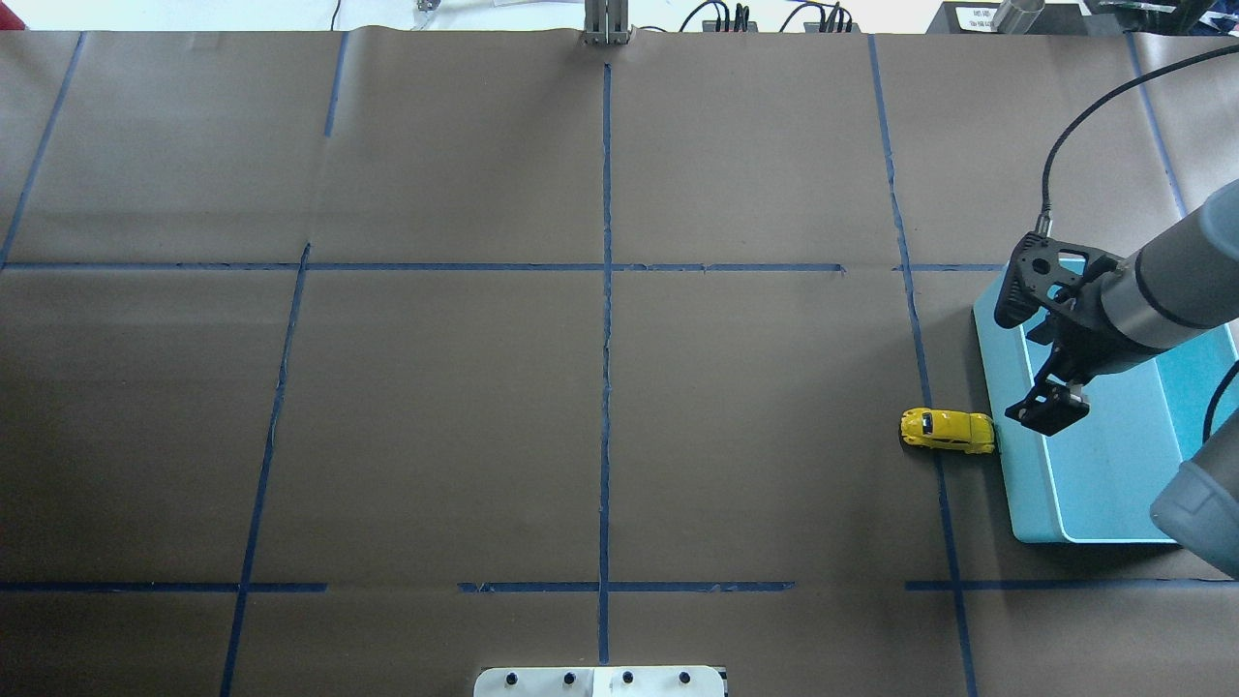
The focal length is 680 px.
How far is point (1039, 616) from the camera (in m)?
0.753
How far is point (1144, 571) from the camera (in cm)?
76.6
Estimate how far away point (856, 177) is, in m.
0.948
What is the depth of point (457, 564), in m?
0.763
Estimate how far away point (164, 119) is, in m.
0.977
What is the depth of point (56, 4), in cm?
118.6
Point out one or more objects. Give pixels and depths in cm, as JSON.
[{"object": "black power strip", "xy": [842, 21], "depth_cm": 112.8}, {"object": "aluminium frame post", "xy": [605, 21], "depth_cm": 99.0}]
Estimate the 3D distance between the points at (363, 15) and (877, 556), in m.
1.187
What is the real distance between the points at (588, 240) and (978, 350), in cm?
52.1
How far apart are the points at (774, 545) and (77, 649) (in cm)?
76.6
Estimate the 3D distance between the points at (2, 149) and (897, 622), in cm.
131.8
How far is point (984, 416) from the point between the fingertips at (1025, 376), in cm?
12.9
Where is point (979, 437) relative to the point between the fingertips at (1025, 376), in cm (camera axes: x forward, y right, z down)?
10.5, 0.8, 7.6
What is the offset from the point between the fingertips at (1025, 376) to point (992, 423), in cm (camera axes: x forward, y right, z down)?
11.8, 3.1, 6.1
